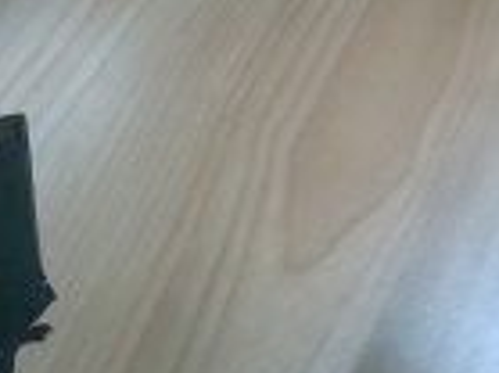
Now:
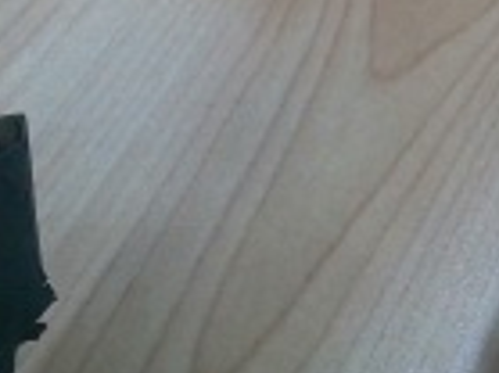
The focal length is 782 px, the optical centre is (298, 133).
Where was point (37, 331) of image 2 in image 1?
on the gripper
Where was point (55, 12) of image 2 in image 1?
out of view
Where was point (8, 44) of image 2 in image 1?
out of view
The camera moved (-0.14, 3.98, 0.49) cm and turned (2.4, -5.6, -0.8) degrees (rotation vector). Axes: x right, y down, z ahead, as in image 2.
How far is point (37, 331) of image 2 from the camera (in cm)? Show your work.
Match in image 1: it moves with the camera, so can't triangulate
Estimated depth ≈ 10.3 cm
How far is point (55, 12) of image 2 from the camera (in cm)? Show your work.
Match in image 1: out of view, so can't triangulate
Estimated depth ≈ 13.4 cm
